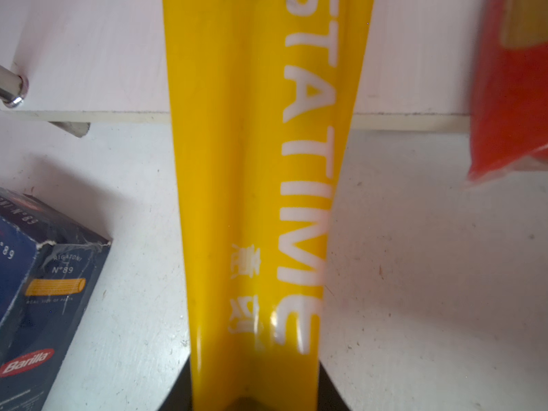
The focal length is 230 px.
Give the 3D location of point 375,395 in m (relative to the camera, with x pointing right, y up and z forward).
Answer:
(0.067, -0.120, 0.164)

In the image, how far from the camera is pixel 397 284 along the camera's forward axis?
17.3 cm

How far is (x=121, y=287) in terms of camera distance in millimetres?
203

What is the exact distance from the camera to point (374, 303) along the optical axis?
0.569ft

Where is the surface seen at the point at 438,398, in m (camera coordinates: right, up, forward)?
(0.103, -0.114, 0.159)

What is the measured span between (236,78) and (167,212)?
17.3 cm

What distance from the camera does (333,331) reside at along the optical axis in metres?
0.17

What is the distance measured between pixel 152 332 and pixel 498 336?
9.82 inches

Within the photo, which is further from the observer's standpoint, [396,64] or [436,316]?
[436,316]

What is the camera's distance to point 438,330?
16.6 centimetres

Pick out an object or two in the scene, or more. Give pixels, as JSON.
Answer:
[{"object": "yellow-ended spaghetti bag", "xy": [253, 178]}]

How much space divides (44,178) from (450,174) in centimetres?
40.4

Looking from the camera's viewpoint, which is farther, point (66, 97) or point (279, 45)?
point (66, 97)

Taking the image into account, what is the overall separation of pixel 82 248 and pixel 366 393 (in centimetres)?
24.6

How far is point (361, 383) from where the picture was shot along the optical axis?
166 millimetres

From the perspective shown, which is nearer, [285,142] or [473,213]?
[285,142]

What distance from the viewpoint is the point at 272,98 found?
6.6 cm

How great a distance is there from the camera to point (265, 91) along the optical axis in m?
0.07
